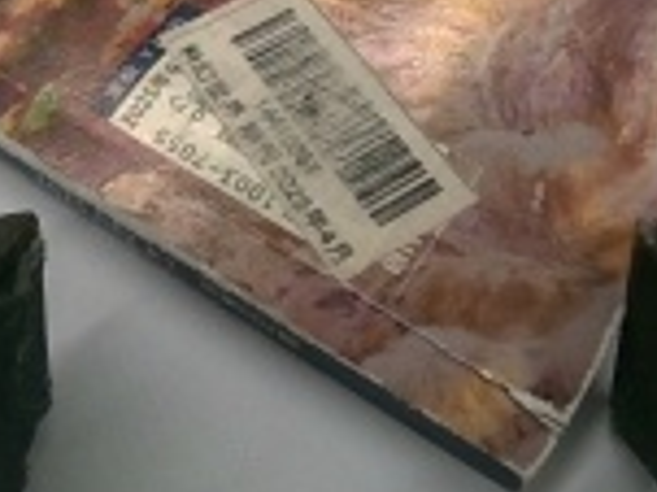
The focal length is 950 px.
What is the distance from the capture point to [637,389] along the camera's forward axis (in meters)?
0.091

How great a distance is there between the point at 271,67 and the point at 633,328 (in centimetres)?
5.5

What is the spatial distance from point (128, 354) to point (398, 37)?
0.175ft

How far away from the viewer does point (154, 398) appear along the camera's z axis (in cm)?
10.4

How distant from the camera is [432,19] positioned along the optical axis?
0.125 metres

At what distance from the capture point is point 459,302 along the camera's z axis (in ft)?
0.357

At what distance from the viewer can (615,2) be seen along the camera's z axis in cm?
12.8

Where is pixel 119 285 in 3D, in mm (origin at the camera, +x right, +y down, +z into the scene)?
(-25, 5, 110)

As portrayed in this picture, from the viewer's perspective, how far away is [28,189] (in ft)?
0.378

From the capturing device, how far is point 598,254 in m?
0.113

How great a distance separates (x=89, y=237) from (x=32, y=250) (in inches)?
0.97

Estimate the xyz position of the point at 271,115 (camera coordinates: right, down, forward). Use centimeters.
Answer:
(-0.7, -1.6, 11.6)

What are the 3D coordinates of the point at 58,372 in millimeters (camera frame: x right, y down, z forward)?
(-31, 14, 105)

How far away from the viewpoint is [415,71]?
121 millimetres

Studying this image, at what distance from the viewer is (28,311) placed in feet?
0.276

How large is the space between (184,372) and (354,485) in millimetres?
22

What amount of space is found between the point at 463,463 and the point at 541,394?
0.011 meters
